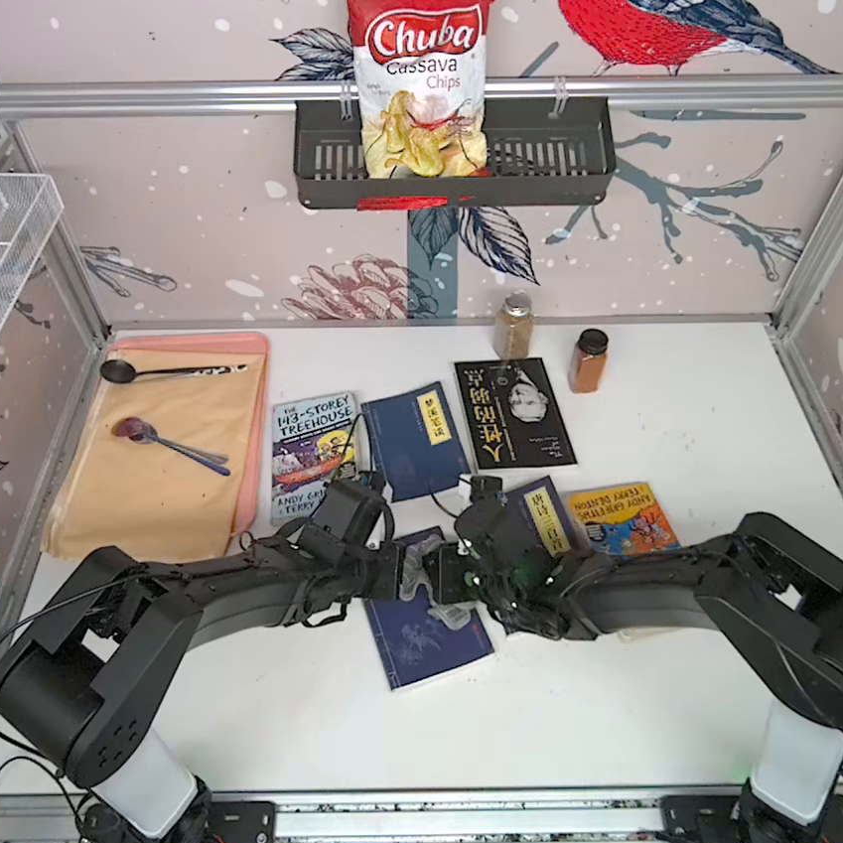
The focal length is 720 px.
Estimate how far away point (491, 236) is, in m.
1.177
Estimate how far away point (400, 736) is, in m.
0.837
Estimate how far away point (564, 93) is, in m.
0.919
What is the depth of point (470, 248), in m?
1.198
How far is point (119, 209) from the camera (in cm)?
111.3
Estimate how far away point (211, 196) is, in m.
1.104
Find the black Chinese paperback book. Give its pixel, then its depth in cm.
(514, 419), 108.5 cm
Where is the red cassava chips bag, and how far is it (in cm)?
(419, 42), 83.0 cm
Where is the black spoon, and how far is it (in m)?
(117, 370), 1.153 m
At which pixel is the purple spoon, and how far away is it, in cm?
(133, 428), 109.0 cm
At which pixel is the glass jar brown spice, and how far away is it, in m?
(515, 319), 1.119 m
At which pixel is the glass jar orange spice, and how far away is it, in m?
(588, 360), 1.083 m
